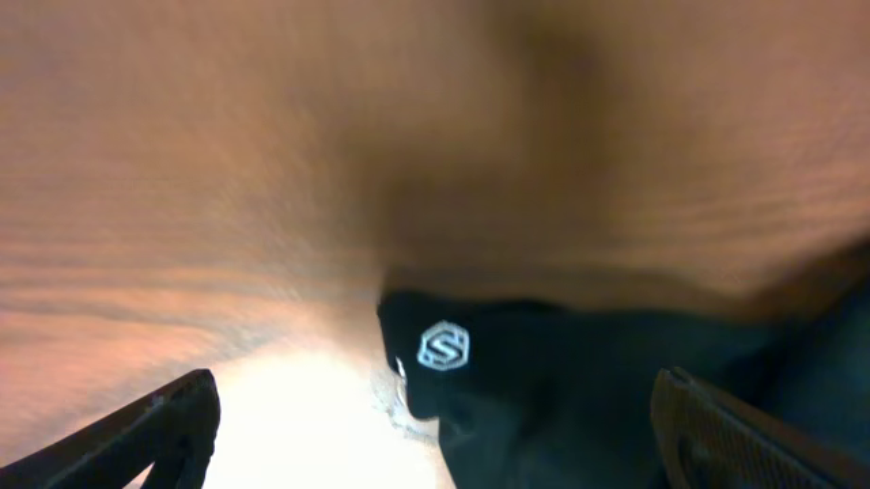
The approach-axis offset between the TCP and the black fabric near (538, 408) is 6 cm.
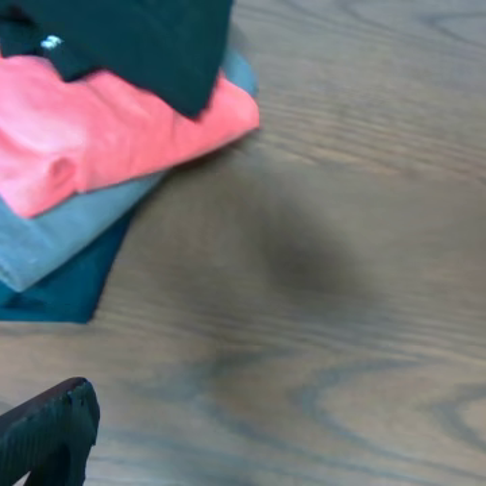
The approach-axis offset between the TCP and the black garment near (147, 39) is 25 cm.
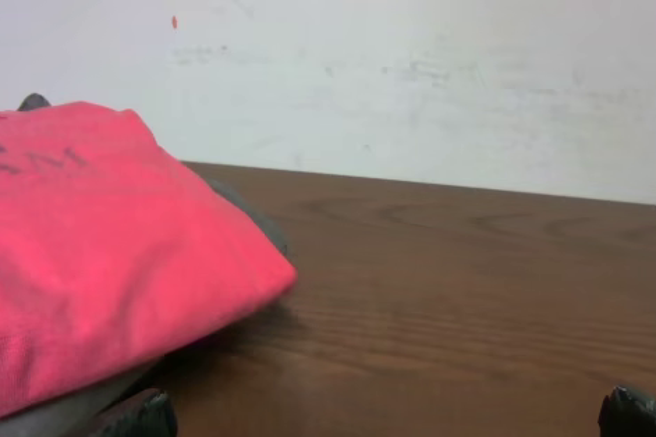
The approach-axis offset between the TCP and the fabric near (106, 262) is 11 cm.
